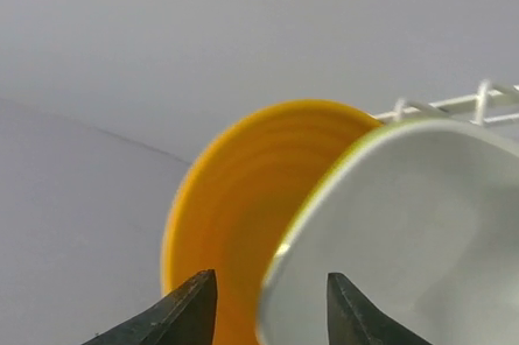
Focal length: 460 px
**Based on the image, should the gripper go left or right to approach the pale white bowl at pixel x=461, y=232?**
right

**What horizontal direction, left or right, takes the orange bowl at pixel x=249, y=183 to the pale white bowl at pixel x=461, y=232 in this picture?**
right

